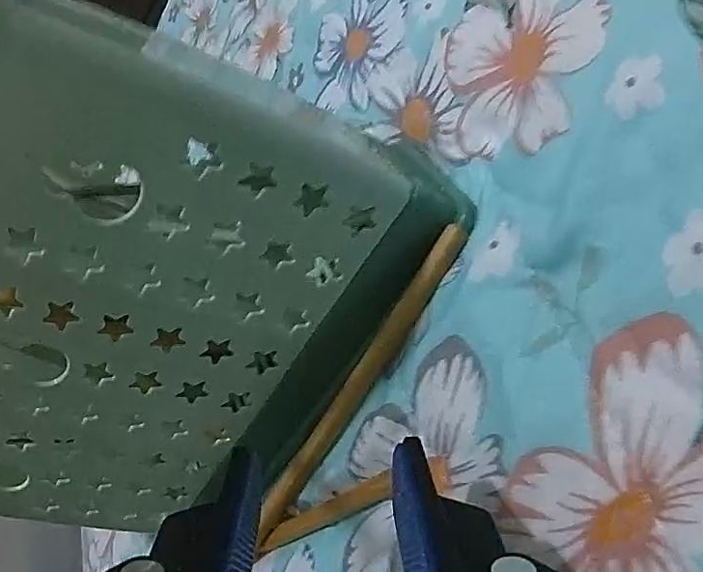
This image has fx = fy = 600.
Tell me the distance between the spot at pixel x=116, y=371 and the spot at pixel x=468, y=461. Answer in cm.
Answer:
10.3 cm.
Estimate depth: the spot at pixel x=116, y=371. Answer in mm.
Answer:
165 mm.
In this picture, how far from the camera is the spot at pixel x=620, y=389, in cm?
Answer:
11.8 cm.
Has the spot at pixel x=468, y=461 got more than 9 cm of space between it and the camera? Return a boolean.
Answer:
True
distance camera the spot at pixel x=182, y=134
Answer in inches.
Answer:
5.1 in.
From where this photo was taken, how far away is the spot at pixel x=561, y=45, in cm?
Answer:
15.5 cm.
